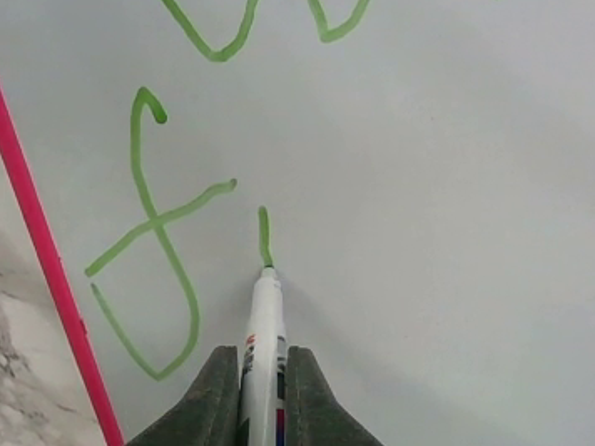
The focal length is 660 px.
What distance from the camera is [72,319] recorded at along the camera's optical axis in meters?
0.19

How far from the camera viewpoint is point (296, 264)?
0.610ft

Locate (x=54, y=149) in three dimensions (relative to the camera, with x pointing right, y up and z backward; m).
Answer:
(-0.062, 0.019, -0.170)

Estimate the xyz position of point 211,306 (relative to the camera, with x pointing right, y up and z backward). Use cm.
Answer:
(-2.5, -2.4, -18.9)

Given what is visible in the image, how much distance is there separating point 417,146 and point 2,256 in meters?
0.26

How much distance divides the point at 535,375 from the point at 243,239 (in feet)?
0.34

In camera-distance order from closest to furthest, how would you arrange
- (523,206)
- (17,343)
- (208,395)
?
(208,395) → (523,206) → (17,343)

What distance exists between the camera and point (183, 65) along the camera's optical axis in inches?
6.49

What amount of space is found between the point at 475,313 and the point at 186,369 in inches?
3.51

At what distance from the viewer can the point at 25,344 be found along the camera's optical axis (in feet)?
1.08

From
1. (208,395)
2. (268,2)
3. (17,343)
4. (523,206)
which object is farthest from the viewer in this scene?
(17,343)

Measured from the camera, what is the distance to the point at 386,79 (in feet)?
0.56

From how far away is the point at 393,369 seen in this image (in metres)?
0.20

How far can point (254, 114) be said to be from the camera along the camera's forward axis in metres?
0.17

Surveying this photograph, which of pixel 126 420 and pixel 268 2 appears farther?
pixel 126 420

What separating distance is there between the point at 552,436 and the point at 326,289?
98 mm

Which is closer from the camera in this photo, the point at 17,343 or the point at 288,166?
the point at 288,166

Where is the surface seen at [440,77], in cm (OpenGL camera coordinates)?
(3.6, 3.7, -17.0)

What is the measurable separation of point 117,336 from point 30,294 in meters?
0.17

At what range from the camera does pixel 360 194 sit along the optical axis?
0.589 ft

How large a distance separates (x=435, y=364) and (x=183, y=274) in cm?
8.2

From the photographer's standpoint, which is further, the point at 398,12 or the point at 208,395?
the point at 398,12

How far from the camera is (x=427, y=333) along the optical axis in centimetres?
19.7
